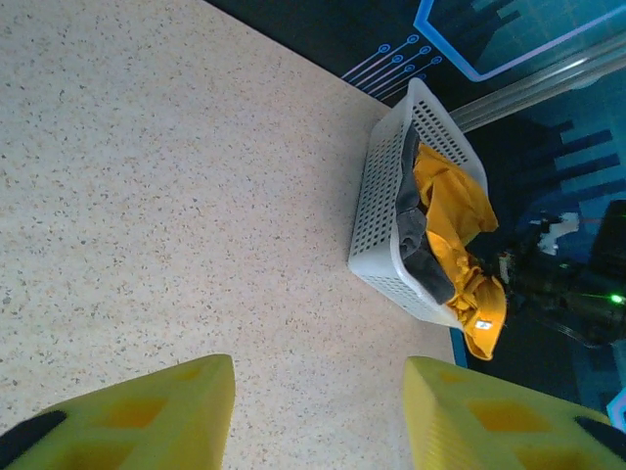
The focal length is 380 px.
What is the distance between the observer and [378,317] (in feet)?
1.794

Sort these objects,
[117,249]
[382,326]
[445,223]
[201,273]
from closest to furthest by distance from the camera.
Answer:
[117,249], [201,273], [445,223], [382,326]

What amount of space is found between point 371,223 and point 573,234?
393mm

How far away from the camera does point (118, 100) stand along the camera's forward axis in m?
0.343

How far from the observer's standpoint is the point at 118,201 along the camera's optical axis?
323 millimetres

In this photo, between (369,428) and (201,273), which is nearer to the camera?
(201,273)

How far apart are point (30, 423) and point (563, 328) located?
479 millimetres

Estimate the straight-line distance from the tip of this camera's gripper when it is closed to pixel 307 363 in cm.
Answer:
35.8

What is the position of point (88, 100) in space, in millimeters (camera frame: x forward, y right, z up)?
(324, -193, 115)

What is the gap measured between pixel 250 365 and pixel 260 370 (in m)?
0.014

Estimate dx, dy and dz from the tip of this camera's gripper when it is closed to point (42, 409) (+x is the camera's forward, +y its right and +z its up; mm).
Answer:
(161, -184, -84)

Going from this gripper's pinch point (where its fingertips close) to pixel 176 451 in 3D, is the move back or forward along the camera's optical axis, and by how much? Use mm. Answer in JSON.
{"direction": "back", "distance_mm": 33}

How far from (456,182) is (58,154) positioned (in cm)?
44.9

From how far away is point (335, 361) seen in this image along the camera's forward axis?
0.466 m

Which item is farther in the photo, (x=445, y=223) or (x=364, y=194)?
(x=364, y=194)

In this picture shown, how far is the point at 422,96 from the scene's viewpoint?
59.5cm

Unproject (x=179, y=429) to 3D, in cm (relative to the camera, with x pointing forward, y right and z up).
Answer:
(6.2, -2.2, -3.2)

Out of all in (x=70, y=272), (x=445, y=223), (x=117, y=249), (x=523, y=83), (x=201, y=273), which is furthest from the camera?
(x=523, y=83)

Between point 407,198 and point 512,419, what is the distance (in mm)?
387

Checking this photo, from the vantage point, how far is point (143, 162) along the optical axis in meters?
0.346

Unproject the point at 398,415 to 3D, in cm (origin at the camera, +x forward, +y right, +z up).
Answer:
(52.9, 12.0, -25.3)

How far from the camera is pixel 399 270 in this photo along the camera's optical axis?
0.422 meters

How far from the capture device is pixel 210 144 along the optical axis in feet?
1.331

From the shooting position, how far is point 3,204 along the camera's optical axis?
26.5cm

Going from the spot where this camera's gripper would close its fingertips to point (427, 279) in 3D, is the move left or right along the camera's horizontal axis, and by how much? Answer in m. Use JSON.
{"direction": "right", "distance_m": 0.135}

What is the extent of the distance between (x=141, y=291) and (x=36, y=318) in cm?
7.5
